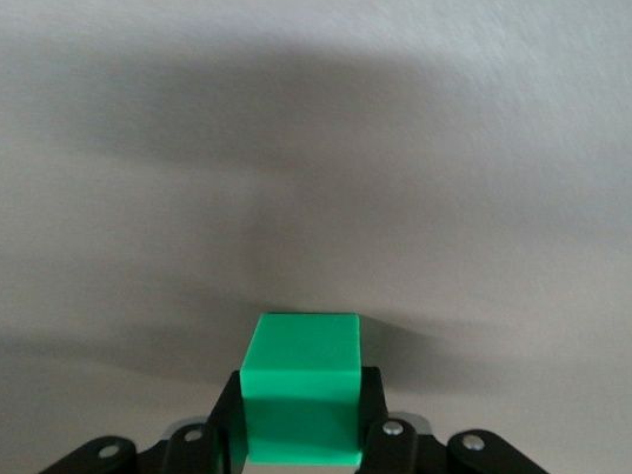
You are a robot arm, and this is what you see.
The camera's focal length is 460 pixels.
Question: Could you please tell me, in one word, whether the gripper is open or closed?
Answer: Open

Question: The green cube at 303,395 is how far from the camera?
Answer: About 13.4 cm.

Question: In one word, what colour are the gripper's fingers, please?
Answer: Black

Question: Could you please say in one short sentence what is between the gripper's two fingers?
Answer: A green block is between the gripper's two fingers.

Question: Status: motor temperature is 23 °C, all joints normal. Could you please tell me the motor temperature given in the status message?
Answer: 23 °C

